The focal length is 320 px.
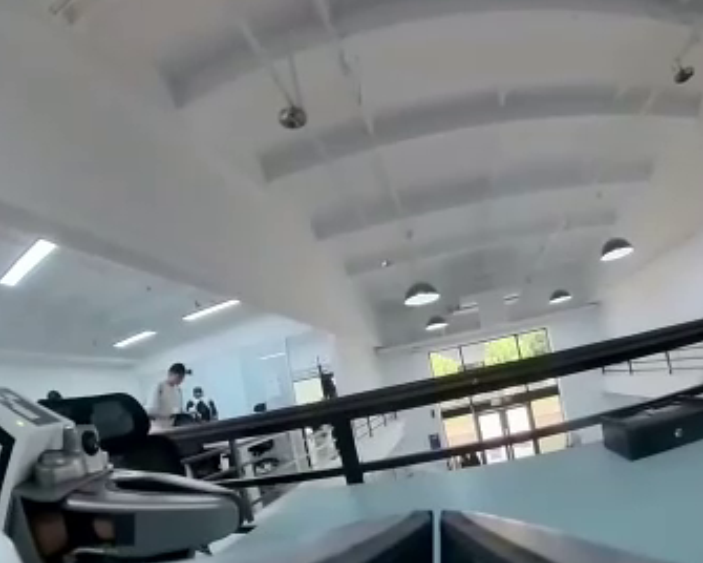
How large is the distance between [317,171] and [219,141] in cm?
121.0

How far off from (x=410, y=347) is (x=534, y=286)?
2929 millimetres

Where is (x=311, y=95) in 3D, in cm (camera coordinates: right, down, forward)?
(-45.2, -184.9, 314.9)

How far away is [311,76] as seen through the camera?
9.551 ft

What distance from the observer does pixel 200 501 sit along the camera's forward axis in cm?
15.5

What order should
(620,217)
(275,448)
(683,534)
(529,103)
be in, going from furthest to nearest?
(620,217)
(275,448)
(529,103)
(683,534)

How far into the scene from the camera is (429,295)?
4.401 meters

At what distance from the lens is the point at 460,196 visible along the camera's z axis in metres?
4.685

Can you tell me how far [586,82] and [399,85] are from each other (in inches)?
82.87

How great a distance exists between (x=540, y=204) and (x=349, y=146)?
126.45 inches

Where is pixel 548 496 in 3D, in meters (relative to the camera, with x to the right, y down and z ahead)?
(0.343, 0.383, 0.409)

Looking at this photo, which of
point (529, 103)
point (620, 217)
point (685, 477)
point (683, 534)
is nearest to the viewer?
point (683, 534)

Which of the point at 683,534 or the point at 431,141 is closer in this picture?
the point at 683,534

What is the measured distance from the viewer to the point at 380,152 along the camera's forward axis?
3.918 meters

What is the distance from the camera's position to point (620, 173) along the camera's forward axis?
3965 mm

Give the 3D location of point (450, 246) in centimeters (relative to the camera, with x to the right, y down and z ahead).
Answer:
(170.7, -65.2, 548.7)

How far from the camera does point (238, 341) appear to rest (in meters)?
5.711

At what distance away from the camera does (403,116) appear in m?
3.551

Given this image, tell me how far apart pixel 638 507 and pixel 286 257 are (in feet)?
15.428

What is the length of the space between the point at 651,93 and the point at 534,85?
5.043ft

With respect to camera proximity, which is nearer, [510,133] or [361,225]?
[510,133]

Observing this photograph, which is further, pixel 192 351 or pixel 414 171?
pixel 192 351

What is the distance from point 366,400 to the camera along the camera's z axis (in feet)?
2.992
